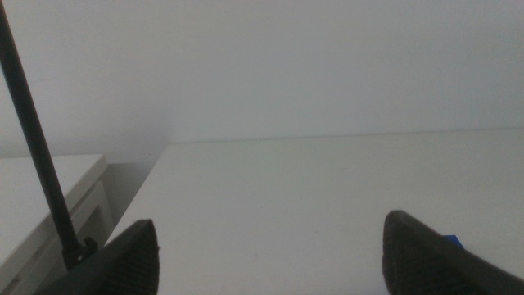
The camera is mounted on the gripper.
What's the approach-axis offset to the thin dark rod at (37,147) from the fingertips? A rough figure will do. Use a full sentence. In the gripper's forward direction, the gap from the tips to the thin dark rod at (37,147) measures 12 inches.
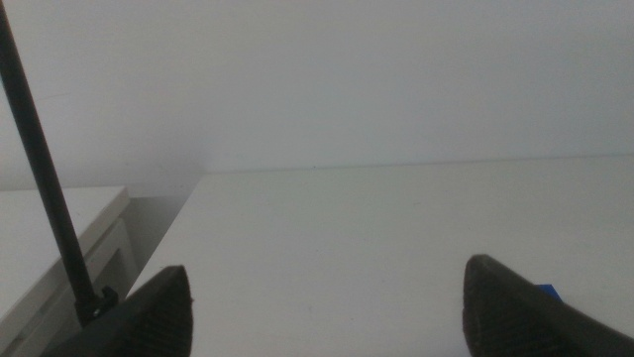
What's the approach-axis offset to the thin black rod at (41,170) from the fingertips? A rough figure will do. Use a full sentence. In the gripper's forward direction, the gap from the tips to the thin black rod at (41,170) measures 12 inches.
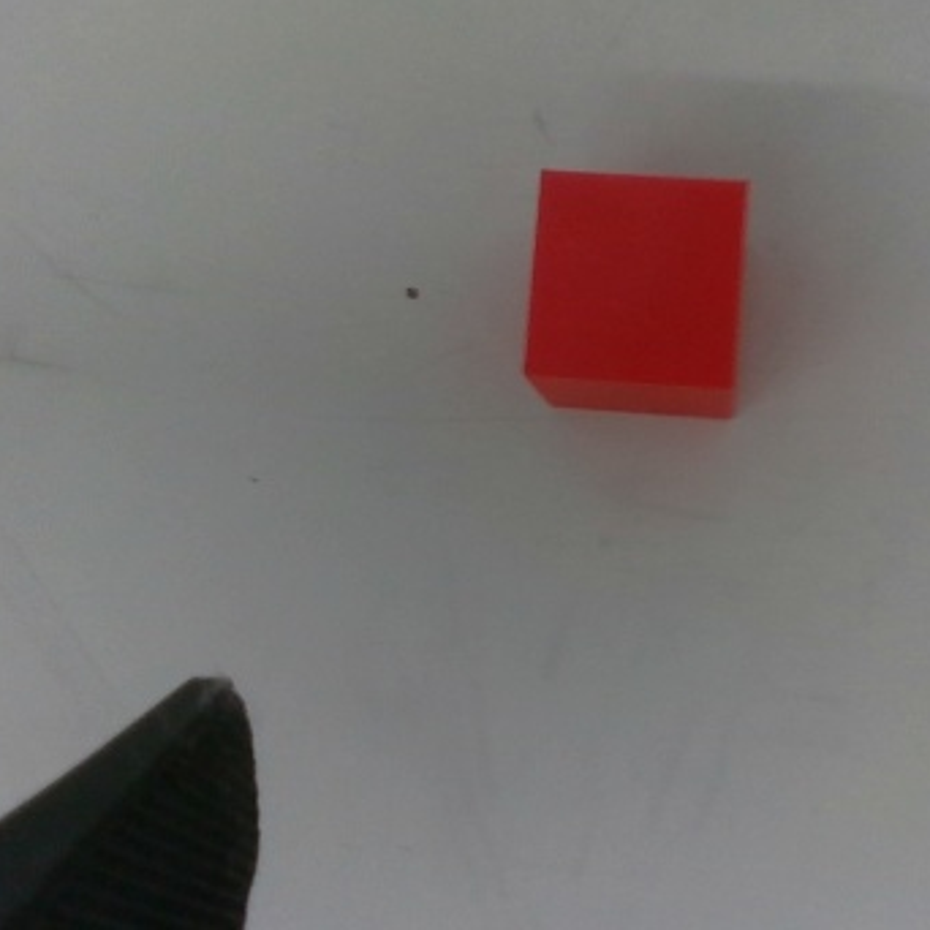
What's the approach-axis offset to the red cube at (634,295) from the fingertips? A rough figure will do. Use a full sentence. In the gripper's forward direction, the gap from the tips to the red cube at (634,295) measures 7 inches.
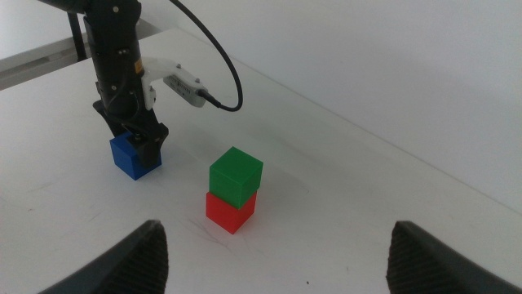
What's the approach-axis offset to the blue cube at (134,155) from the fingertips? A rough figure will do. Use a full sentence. In the gripper's forward direction, the gap from the tips to the blue cube at (134,155) measures 15 inches.
